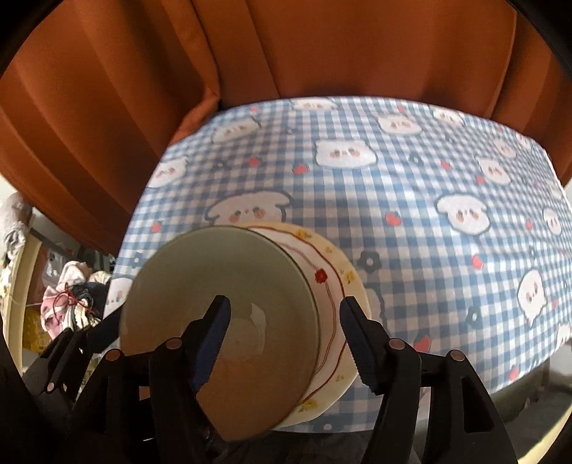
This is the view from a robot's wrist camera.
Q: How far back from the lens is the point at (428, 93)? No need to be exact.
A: 35 cm
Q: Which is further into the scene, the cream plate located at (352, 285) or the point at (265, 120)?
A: the point at (265, 120)
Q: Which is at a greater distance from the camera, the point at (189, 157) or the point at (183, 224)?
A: the point at (189, 157)
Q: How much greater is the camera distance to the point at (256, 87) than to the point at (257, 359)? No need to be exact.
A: 25 cm
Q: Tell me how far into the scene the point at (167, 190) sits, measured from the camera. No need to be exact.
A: 35 cm
